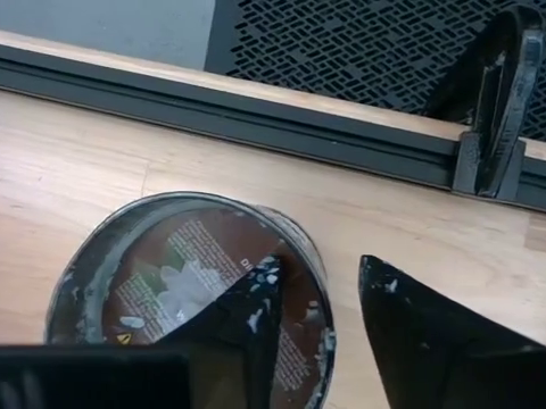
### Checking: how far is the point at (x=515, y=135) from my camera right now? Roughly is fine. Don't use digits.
Five inches

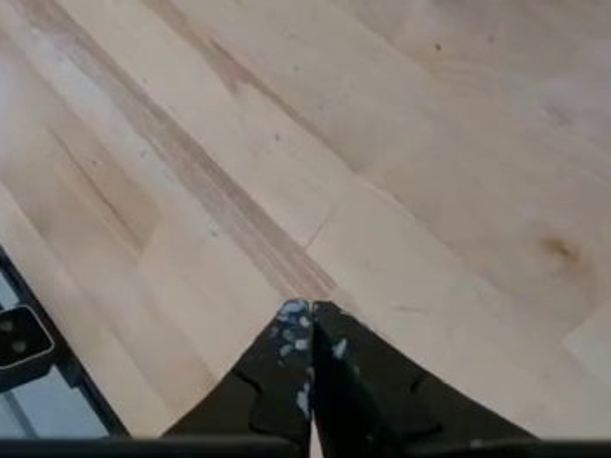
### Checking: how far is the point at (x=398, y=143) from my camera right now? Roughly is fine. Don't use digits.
Nine inches

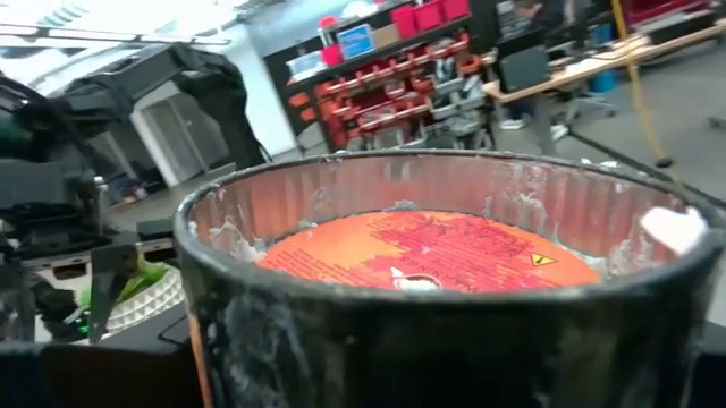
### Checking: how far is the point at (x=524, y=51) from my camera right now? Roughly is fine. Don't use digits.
Seventy-nine inches

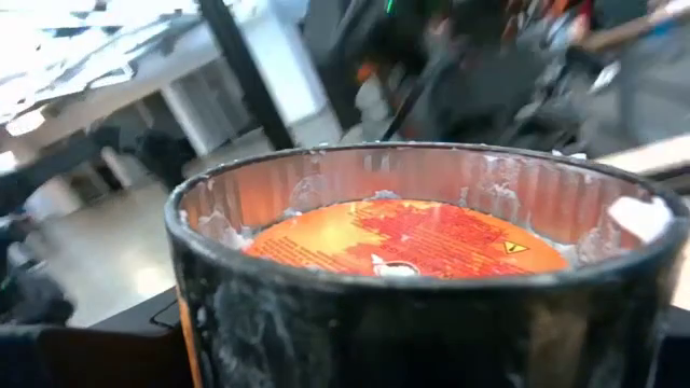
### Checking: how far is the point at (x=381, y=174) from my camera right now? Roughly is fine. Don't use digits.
Six inches

